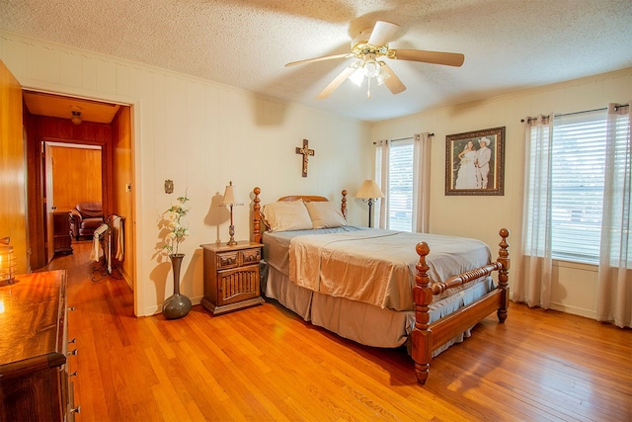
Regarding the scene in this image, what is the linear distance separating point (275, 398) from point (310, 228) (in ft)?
7.24

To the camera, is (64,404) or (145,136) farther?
(145,136)

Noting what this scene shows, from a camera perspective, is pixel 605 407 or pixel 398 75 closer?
pixel 605 407

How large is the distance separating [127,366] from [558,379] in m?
3.07

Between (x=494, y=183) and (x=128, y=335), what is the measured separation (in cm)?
435

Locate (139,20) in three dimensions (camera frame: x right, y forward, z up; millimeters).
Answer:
(-1301, 2242, 1407)

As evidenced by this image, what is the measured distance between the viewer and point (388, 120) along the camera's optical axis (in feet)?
16.6

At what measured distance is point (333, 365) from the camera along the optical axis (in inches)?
90.4

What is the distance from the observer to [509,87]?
11.5ft

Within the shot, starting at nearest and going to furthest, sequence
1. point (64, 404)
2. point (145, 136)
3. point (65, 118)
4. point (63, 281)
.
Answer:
point (64, 404) → point (63, 281) → point (145, 136) → point (65, 118)

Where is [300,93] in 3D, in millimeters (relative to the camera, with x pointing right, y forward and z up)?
(-192, 3816, 1476)

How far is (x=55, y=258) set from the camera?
5.73 m

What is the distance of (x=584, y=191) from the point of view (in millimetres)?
3246

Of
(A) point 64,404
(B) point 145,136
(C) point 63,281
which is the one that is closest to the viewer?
(A) point 64,404

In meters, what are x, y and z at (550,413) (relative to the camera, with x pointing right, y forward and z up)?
(1.38, 1.79, -1.19)

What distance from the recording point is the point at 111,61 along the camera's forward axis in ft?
9.30

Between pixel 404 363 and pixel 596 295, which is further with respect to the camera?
pixel 596 295

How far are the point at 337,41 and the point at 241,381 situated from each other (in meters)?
2.67

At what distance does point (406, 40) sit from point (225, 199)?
2.31 metres

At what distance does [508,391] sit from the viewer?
198 cm

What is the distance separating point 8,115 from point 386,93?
3512 millimetres

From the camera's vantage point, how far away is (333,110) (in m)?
4.54

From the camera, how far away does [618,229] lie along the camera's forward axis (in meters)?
3.02
